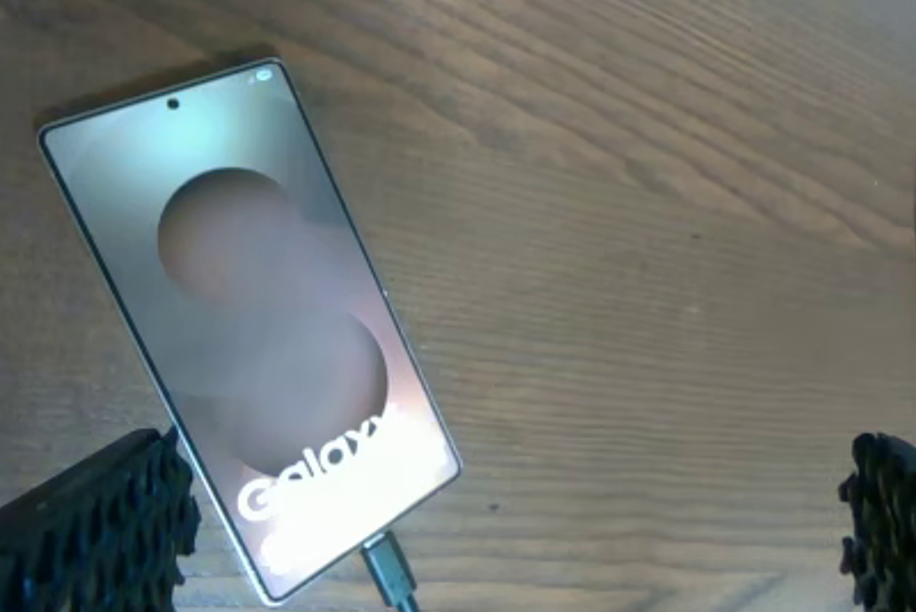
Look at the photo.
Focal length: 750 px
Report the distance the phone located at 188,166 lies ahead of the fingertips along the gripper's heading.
15 cm
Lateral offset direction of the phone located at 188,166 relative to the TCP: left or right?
left
